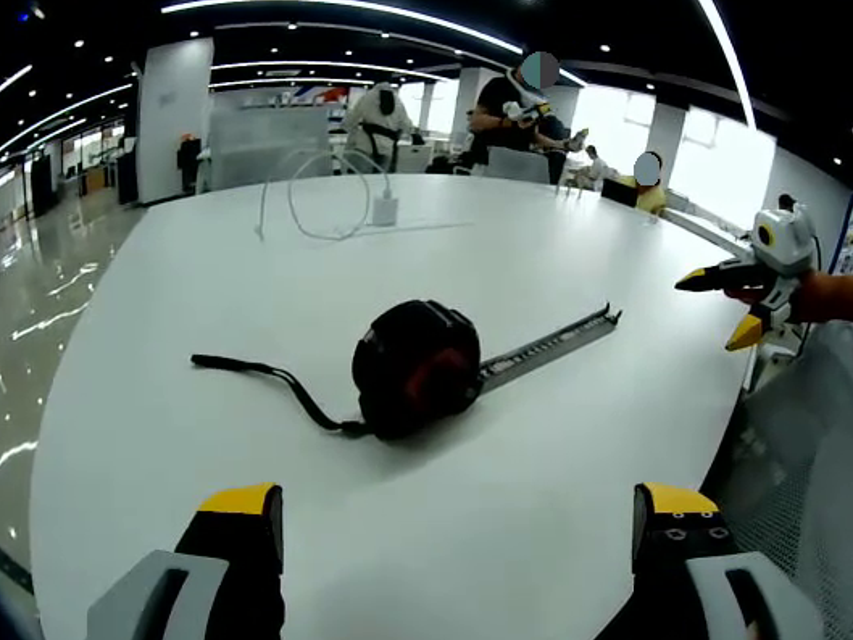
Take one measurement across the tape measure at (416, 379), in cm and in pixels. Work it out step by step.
Physical size ≈ 8.0 cm
Endpoints: (398, 305), (427, 423)
Size in pixels = √((427 − 398)² + (423 − 305)²) = 122 px
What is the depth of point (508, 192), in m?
1.18
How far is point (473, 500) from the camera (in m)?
0.20
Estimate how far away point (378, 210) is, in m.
0.57
